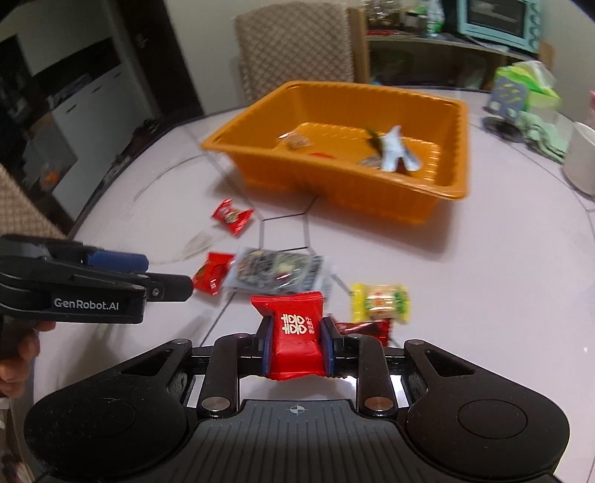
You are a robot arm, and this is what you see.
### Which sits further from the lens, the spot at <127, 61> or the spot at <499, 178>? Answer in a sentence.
My answer is the spot at <127, 61>.

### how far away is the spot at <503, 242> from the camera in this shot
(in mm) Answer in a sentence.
I'd estimate 225mm.

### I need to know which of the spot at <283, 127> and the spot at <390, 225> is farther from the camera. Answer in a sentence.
My answer is the spot at <283, 127>.

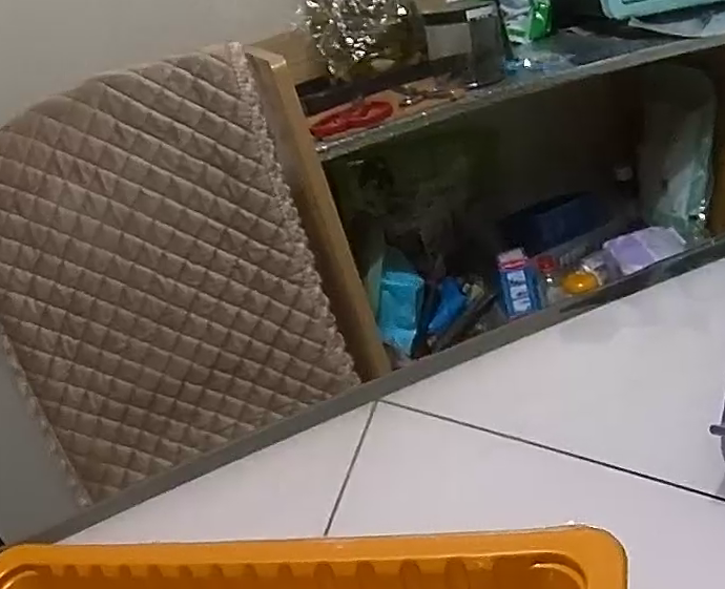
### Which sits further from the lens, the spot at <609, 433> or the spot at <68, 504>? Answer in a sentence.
My answer is the spot at <68, 504>.

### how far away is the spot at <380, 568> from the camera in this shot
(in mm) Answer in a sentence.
I'd estimate 245mm.

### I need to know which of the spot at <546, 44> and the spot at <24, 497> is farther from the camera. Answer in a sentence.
My answer is the spot at <24, 497>.

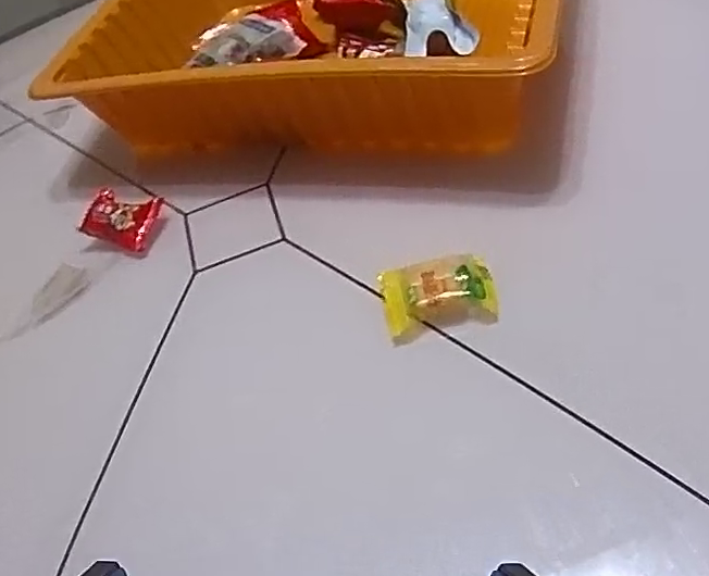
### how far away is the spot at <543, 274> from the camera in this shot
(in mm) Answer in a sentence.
I'd estimate 336mm.

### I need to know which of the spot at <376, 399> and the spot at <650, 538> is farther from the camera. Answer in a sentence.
My answer is the spot at <376, 399>.

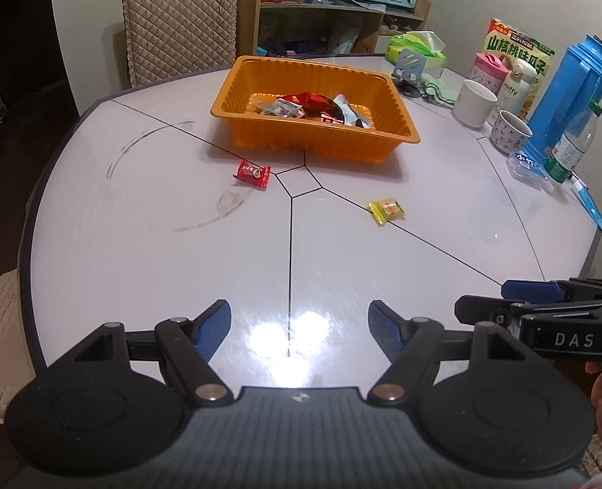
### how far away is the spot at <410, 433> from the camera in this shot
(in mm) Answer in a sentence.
I'd estimate 47mm.

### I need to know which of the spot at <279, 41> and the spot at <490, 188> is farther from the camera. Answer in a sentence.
My answer is the spot at <279, 41>.

